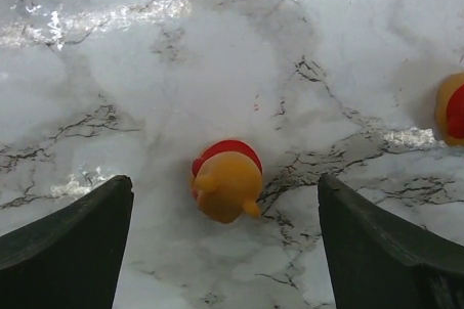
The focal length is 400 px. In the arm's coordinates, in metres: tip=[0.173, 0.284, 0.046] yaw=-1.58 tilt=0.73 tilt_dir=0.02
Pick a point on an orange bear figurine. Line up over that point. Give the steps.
Orange bear figurine: at (227, 172)
Spot straight below the gripper: (223, 187)
Offset right in the image ~ 0.003 m
Offset up in the image ~ 0.007 m
Image right, in the arm's axes = (cos(yaw), sin(yaw)) = (cos(-1.58), sin(-1.58)) = (-0.009, -1.000)
Image up, in the arm's axes = (-sin(yaw), cos(yaw)) = (1.000, -0.009)
Move = offset right * image right + offset up * image up = 0.003 * (-0.009, -1.000) + 0.007 * (1.000, -0.009) = (0.007, -0.003) m
Goal = tip + move = (0.173, 0.284) + (0.007, -0.003) = (0.180, 0.281) m
Length of the move = sqrt(0.007**2 + (-0.003)**2) = 0.008 m
Already lined up (within 0.02 m)? 0.008 < 0.02, so yes
